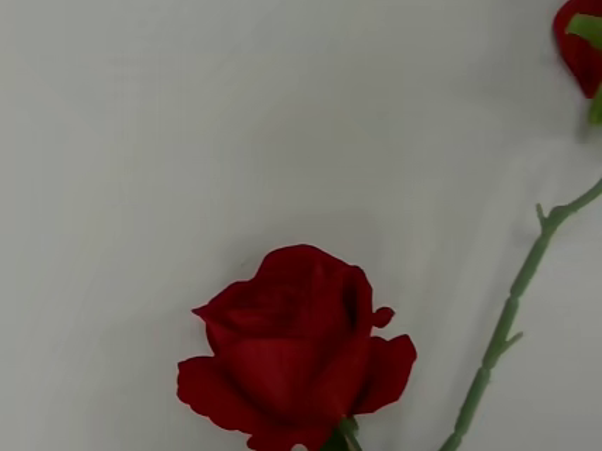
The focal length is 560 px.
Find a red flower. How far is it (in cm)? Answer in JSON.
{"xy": [302, 344], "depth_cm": 19.3}
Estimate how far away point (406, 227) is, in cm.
25.8
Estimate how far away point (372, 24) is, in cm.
24.8
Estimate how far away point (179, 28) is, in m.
0.236
